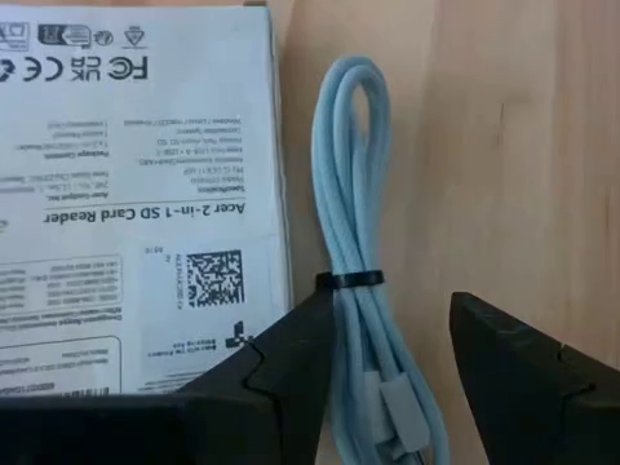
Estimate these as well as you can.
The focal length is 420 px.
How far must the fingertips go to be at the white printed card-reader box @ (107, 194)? 0.08 metres
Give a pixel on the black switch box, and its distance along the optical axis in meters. not found
